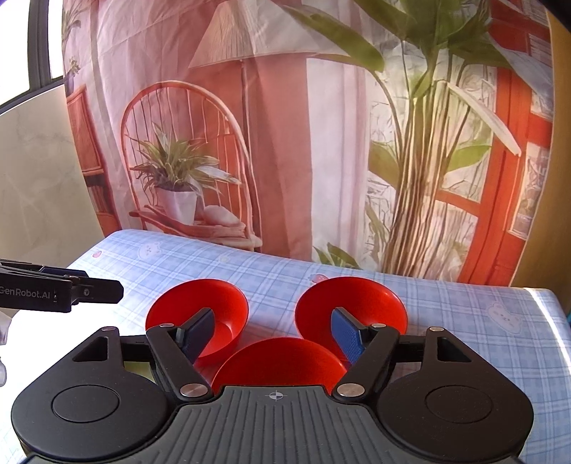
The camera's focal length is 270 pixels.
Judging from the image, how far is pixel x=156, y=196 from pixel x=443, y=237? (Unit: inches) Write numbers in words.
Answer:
twenty-six inches
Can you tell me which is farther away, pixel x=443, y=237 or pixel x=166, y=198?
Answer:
pixel x=166, y=198
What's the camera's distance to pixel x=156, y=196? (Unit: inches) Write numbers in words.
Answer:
twenty-five inches
